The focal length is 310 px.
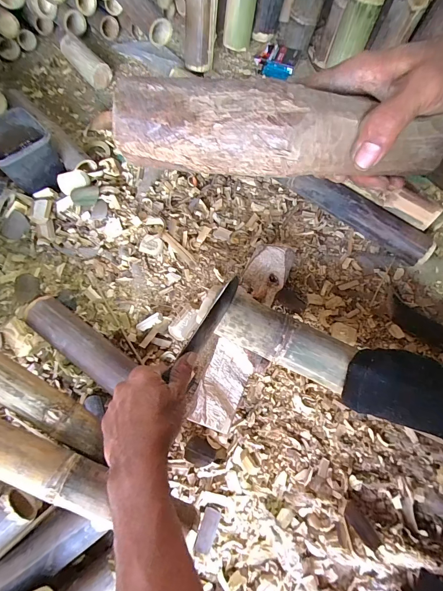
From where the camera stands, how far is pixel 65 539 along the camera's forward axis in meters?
0.41

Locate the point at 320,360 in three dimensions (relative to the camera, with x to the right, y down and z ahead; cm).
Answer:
(14.0, 9.1, 43.8)

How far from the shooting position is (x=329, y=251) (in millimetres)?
603

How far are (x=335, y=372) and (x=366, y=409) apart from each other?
0.193 ft

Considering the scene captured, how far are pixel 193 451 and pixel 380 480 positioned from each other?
0.29 metres

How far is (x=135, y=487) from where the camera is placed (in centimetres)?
27.0

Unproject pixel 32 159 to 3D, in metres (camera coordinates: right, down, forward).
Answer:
(-0.351, -0.254, 0.567)

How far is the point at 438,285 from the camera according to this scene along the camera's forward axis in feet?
1.88

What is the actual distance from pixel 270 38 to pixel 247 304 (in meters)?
0.74

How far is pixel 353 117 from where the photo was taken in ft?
0.71

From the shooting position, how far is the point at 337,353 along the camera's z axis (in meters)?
0.44

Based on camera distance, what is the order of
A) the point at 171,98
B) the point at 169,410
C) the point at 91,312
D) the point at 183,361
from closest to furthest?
the point at 171,98 < the point at 169,410 < the point at 183,361 < the point at 91,312

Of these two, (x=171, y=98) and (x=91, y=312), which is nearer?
(x=171, y=98)

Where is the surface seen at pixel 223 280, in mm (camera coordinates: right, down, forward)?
(4, -28, 584)

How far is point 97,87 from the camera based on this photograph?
0.72 metres

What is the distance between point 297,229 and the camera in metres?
0.62

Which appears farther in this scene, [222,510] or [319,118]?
[222,510]

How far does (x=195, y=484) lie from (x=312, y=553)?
7.30 inches

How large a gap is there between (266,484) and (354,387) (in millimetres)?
203

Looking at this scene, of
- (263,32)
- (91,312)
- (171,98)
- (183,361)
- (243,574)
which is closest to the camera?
(171,98)

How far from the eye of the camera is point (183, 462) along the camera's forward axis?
0.49m

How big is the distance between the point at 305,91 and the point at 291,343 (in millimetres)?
316

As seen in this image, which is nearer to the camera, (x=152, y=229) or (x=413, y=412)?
(x=413, y=412)
